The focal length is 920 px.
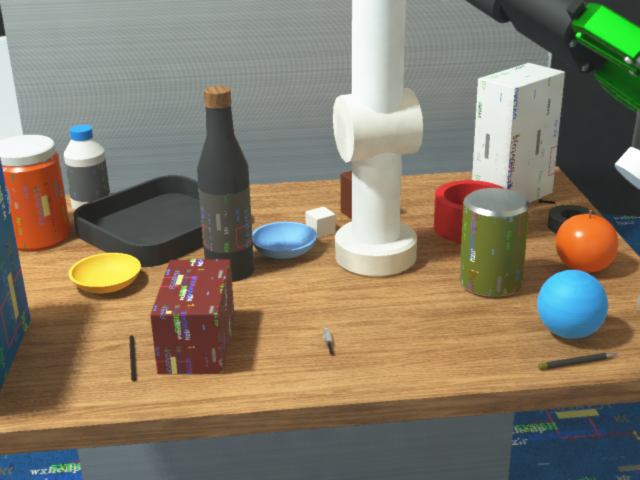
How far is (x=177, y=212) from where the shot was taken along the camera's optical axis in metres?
1.284

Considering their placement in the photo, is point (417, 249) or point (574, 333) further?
point (417, 249)

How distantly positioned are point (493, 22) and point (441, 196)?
0.372 meters

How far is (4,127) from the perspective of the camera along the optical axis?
259.3 centimetres

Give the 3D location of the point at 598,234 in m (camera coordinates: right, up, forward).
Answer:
(0.326, 0.006, 1.076)

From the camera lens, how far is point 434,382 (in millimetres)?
918

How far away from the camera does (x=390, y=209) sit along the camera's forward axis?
3.602 ft

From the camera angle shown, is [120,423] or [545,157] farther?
[545,157]

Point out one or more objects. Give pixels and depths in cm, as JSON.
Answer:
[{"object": "box", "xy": [193, 317], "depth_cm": 90.7}, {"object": "ball", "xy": [572, 304], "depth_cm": 94.3}]

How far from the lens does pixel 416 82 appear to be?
145.5 centimetres

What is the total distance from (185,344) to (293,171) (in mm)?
624

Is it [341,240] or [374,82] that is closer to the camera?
[374,82]

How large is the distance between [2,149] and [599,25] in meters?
0.841

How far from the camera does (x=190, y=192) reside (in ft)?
4.356

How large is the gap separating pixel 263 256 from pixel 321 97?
1.250 ft

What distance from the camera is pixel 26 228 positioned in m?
1.172

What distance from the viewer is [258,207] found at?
4.268 ft

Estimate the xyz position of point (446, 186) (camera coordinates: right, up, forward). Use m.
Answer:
(0.170, 0.072, 1.235)
